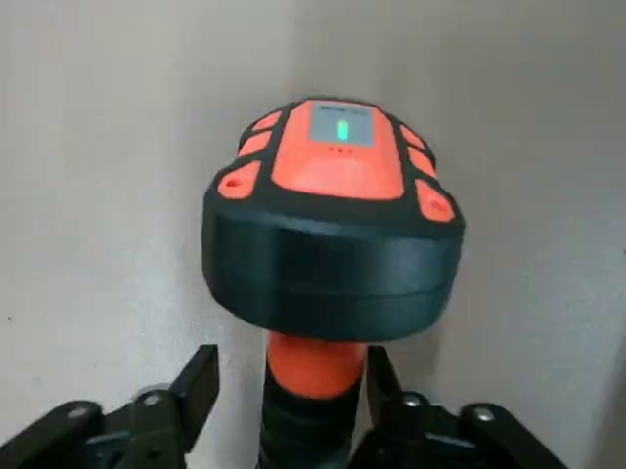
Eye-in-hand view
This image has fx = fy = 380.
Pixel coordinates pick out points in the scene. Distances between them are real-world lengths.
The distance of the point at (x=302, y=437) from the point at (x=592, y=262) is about 149 mm.
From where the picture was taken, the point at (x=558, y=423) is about 186 mm away.
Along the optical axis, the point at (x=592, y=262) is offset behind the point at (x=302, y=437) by 52 mm.
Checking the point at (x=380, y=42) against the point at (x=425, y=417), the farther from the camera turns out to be the point at (x=380, y=42).
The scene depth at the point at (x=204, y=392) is 127 mm.
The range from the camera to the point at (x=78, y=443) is 90 mm.
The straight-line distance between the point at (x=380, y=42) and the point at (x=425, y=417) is 143 mm.
